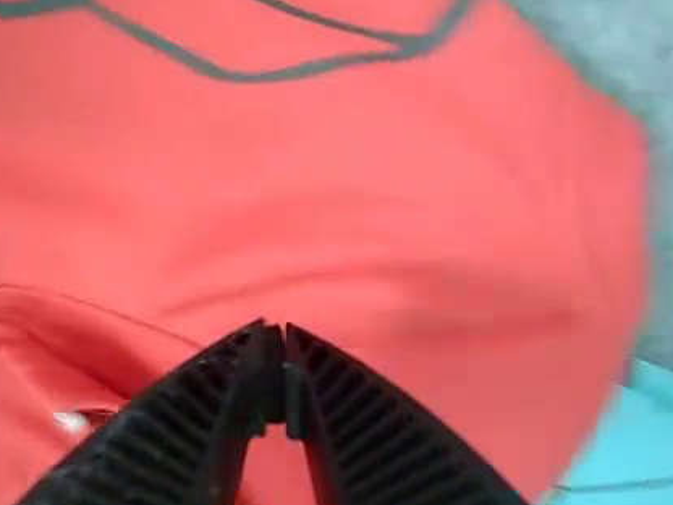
Q: Which of the surface at 141,471 and the surface at 298,284 is the camera farther from? Tell me briefly.
A: the surface at 298,284
Q: How far is the surface at 343,38 from me, looking through this camera? A rough figure will do. Tell me briefly.
A: Depth: 16 centimetres.
Q: More than 30 centimetres between the camera and the surface at 665,361?
A: no
Q: Distance of the surface at 330,203 from the lens? A rough figure will do. Tell me briefly.
A: That's 17 centimetres.
